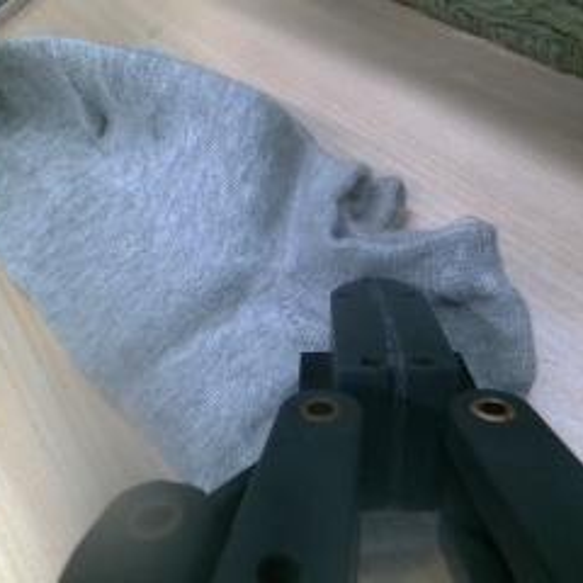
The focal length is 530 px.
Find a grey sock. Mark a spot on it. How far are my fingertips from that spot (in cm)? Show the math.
Where the fingertips would meet: pixel (368, 320), depth: about 11.2 cm
Grey sock: pixel (176, 224), depth: about 12.6 cm
Ahead = object depth - fingertip depth = 12.6 - 11.2 = 1.4 cm
Right of the fingertips: about -4.5 cm
Down from the fingertips: about -2.2 cm
Straight-line distance = sqrt(ahead^2 + right^2 + down^2) = sqrt(1.4^2 + (-4.5)^2 + (-2.2)^2) = 5.2 cm
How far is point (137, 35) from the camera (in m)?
0.187
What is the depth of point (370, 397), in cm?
7.1
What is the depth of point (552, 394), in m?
0.104
